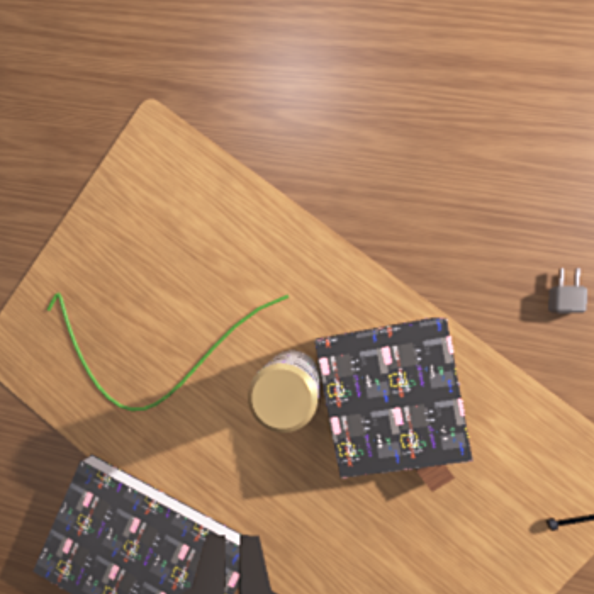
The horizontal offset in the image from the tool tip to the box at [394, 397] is 13.7 centimeters to the right.
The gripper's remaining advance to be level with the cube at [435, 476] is 32.1 centimeters.
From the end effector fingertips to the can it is 25.1 centimeters.
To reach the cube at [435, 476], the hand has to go right.
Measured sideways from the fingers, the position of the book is 11.1 centimeters to the left.
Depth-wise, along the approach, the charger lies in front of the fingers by 33.4 centimeters.
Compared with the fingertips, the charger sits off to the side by 29.1 centimeters to the right.
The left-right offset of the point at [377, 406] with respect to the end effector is 12.3 centimeters to the right.
